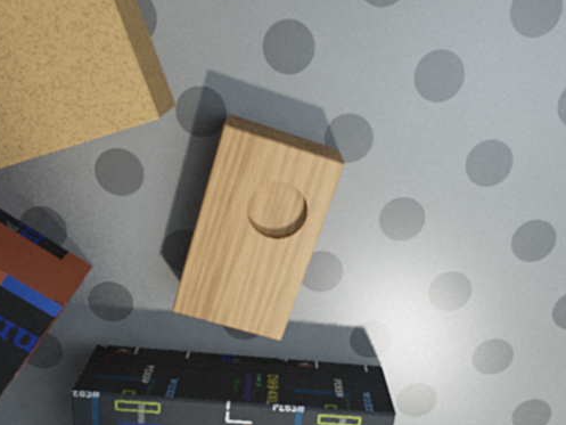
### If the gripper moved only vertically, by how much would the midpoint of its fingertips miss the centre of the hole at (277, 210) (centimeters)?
Approximately 2.2 cm.

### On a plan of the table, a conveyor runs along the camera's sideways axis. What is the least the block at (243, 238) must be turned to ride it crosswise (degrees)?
Approximately 18 degrees.

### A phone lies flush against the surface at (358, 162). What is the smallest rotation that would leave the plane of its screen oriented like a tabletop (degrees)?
Approximately 0 degrees.

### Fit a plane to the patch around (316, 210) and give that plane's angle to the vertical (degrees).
Approximately 90 degrees.

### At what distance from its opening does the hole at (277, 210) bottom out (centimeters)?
Approximately 0.4 cm.

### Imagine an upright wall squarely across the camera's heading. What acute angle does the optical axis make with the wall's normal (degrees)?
Approximately 72 degrees.

